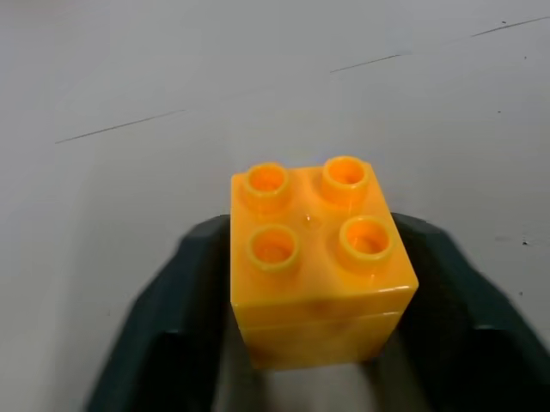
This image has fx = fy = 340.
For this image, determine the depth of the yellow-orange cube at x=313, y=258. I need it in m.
About 0.068 metres
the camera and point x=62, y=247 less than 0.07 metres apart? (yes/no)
No
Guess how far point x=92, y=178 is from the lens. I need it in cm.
About 13.4 centimetres
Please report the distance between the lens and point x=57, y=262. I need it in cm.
About 10.6 centimetres
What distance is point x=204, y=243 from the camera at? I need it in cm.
About 7.8 centimetres
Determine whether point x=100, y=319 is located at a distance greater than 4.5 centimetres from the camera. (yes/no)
Yes
